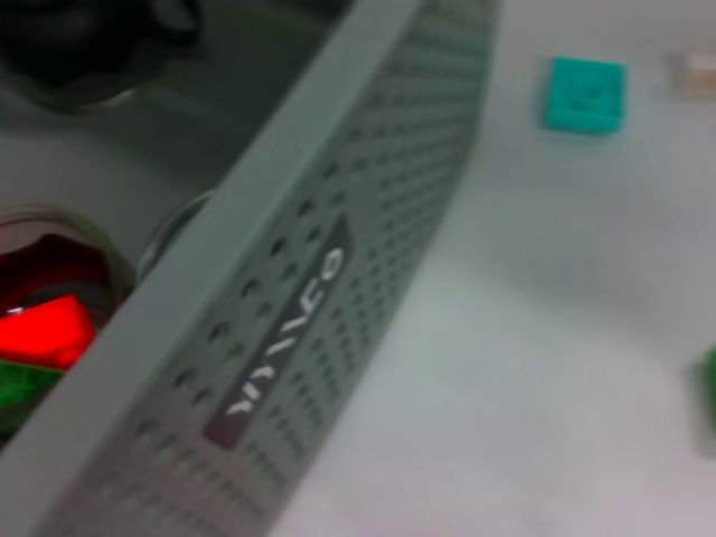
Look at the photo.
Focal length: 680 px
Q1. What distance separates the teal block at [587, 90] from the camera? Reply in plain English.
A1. The camera sees the teal block at [587, 90] at a depth of 30 cm.

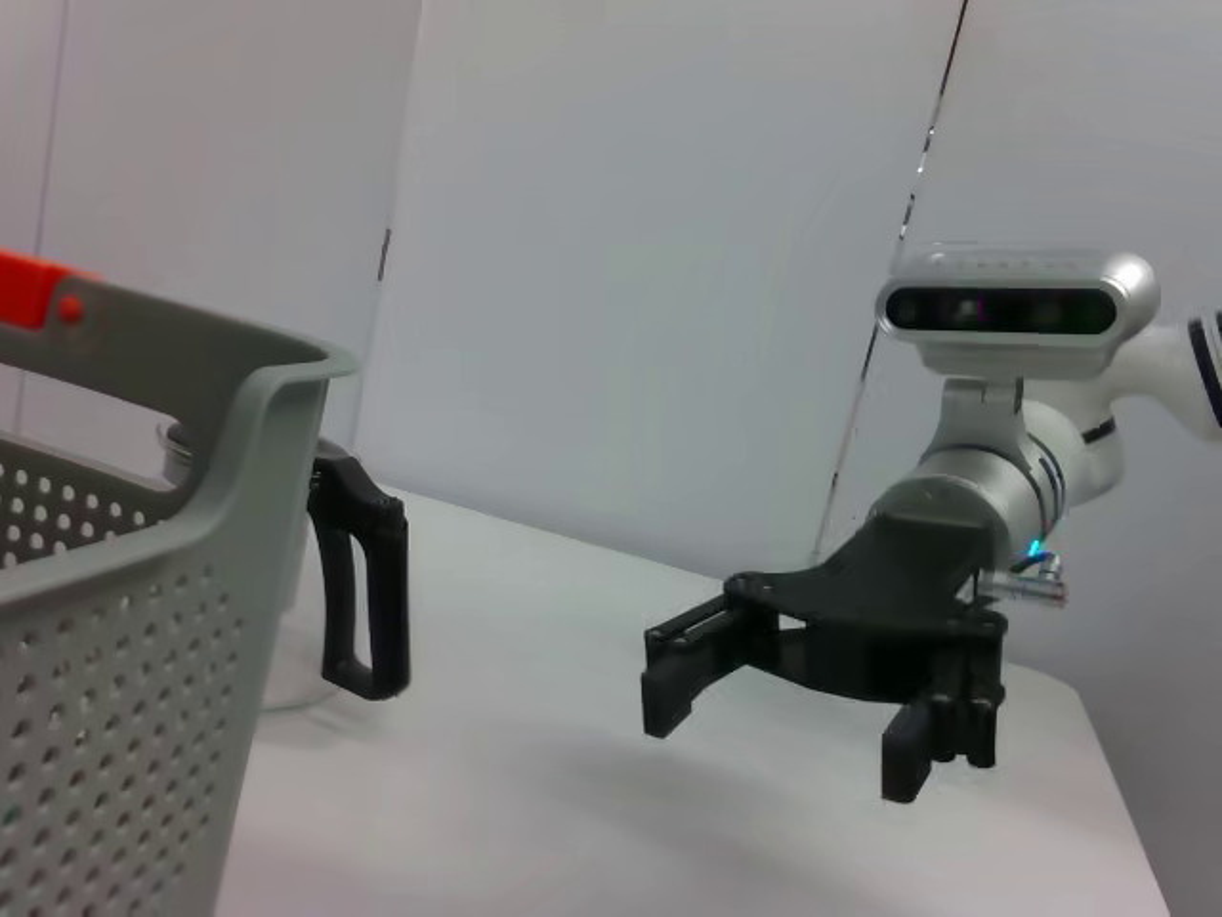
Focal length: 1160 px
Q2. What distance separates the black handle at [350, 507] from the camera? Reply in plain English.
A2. The camera sees the black handle at [350, 507] at a depth of 51 cm.

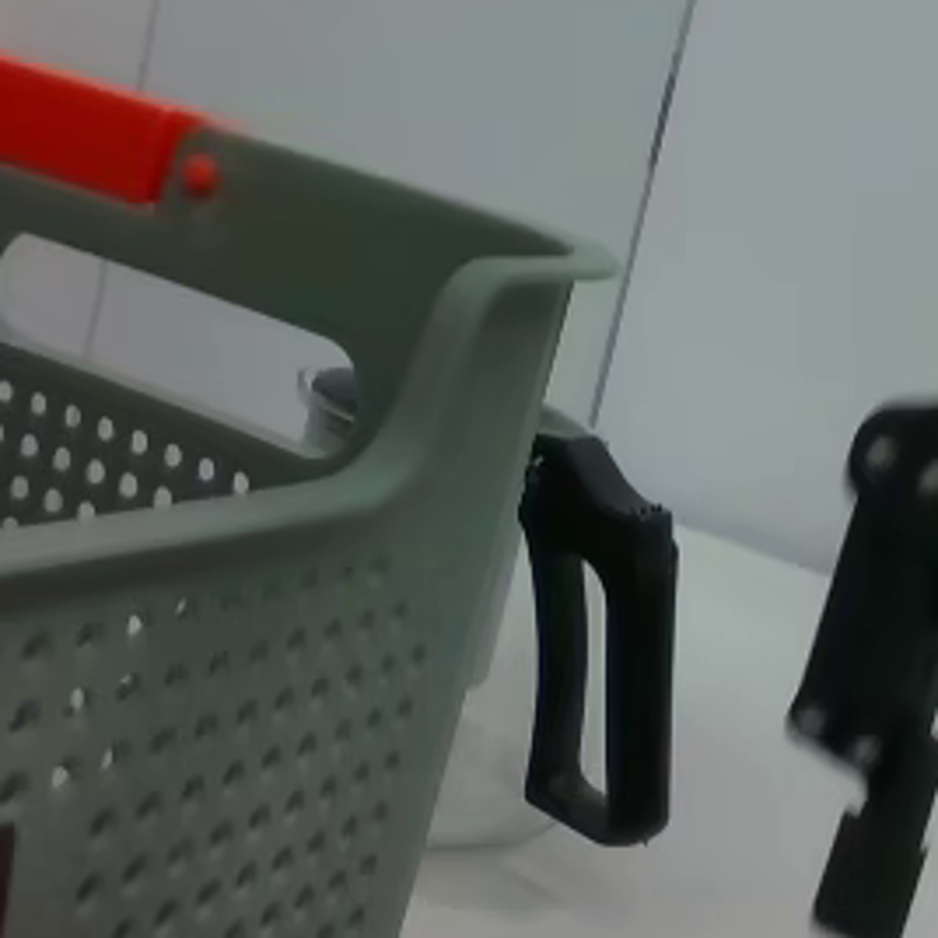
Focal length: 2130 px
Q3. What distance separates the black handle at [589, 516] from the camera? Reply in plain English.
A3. The camera sees the black handle at [589, 516] at a depth of 57 cm.

